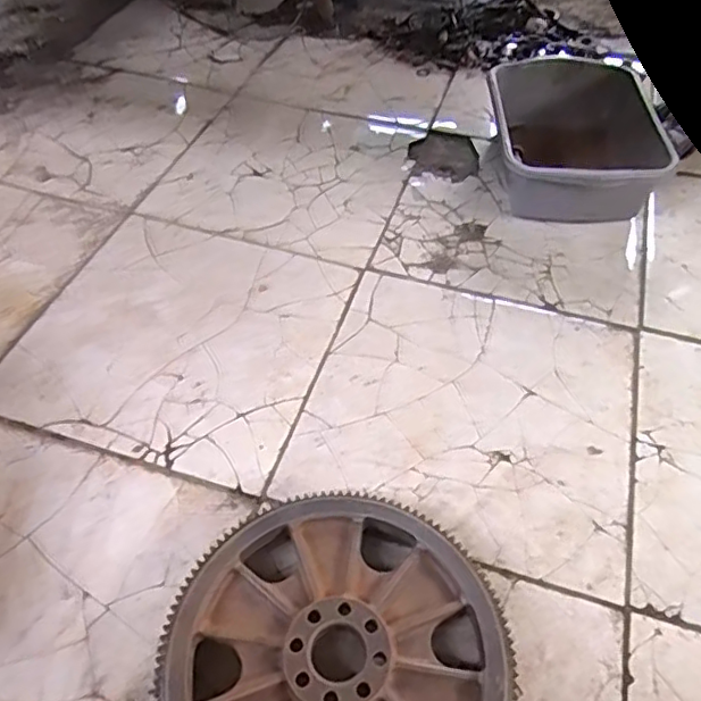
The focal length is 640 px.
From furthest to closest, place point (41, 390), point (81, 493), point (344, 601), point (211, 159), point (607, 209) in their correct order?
1. point (211, 159)
2. point (607, 209)
3. point (41, 390)
4. point (81, 493)
5. point (344, 601)

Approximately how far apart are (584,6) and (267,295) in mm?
1133

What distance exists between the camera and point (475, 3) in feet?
4.65

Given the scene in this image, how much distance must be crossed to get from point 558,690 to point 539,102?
3.148 ft

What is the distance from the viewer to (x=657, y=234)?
1.02 meters

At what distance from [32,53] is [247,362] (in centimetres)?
100.0

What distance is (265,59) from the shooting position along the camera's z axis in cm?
137.4

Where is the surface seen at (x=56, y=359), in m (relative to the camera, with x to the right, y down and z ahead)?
(-0.394, 0.012, 0.865)

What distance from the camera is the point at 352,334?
901 millimetres

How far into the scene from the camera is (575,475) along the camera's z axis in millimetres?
759

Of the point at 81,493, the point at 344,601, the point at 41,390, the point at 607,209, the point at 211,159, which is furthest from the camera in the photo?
the point at 211,159

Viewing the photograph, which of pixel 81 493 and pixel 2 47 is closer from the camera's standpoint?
pixel 81 493

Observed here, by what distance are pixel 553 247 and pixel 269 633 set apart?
2.318 feet

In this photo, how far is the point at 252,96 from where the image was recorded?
1286mm

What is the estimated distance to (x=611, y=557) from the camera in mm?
696

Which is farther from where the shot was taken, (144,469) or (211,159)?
(211,159)

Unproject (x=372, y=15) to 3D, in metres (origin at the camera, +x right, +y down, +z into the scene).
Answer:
(0.050, -0.776, 1.485)

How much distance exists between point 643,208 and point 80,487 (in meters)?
0.93

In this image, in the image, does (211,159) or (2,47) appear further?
(2,47)

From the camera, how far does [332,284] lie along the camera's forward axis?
0.96 metres

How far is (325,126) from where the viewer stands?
1.22 m

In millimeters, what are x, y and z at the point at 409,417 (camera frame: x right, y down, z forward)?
(75, 85, 814)

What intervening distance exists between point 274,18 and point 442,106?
0.48 meters
